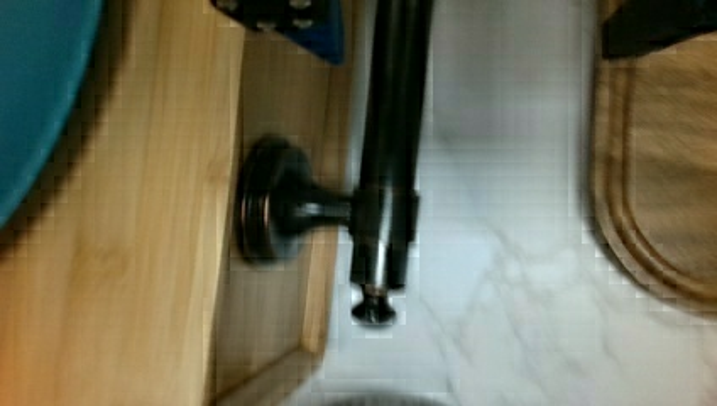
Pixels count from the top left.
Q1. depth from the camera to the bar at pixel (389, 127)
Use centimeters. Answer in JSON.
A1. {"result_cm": 19}

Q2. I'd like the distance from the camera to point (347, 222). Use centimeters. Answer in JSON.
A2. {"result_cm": 19}

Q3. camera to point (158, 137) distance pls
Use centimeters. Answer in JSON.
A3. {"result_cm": 16}

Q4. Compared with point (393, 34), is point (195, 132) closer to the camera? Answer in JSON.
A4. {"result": true}

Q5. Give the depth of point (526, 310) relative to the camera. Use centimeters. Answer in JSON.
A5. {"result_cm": 26}

